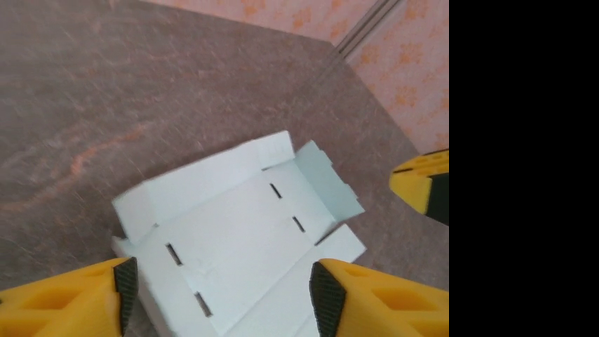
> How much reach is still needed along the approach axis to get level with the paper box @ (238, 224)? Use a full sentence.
The axial distance from the jaws to the paper box @ (238, 224) is 151 mm.
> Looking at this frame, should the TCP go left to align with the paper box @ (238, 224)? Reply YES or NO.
NO
